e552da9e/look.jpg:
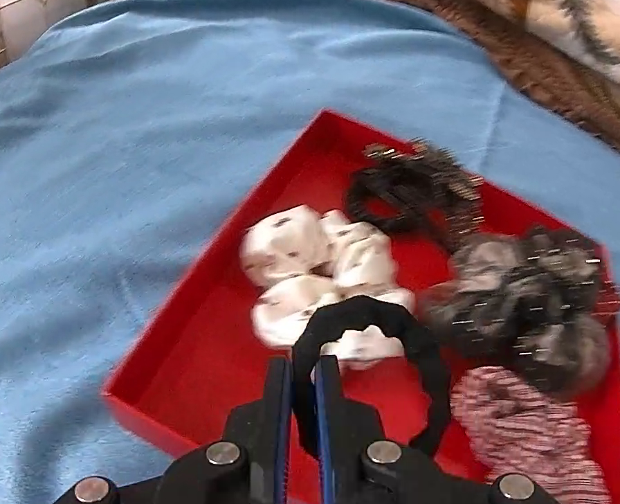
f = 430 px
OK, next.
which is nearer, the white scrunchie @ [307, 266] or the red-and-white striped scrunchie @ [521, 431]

red-and-white striped scrunchie

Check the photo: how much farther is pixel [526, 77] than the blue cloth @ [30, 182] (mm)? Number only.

267

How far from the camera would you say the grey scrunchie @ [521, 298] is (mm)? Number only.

177

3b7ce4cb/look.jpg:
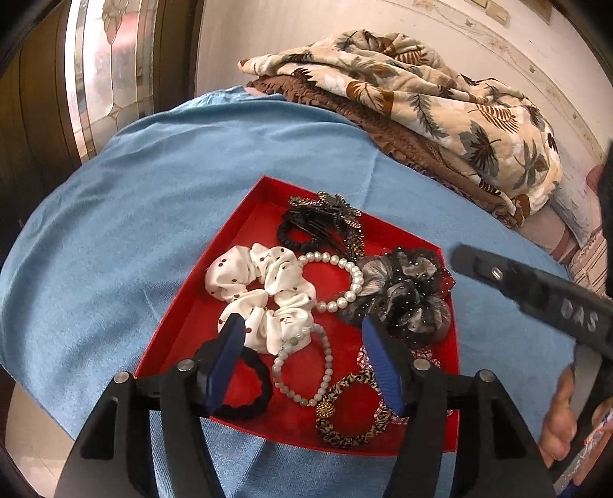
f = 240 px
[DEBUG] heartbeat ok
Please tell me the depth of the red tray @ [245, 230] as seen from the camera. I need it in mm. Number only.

235

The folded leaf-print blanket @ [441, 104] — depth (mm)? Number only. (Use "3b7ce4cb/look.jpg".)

408

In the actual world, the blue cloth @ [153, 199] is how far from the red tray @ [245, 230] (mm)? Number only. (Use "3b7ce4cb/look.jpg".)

131

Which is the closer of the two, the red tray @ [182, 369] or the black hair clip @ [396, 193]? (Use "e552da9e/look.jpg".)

red tray

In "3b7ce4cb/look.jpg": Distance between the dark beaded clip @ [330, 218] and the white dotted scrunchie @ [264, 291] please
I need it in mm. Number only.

97

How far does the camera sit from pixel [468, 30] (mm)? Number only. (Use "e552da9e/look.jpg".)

510

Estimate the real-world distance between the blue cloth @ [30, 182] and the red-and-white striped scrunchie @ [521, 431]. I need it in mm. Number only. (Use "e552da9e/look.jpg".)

316

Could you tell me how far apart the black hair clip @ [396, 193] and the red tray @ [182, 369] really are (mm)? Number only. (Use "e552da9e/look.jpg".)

167

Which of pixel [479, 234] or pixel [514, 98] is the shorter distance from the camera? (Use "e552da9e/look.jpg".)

pixel [479, 234]

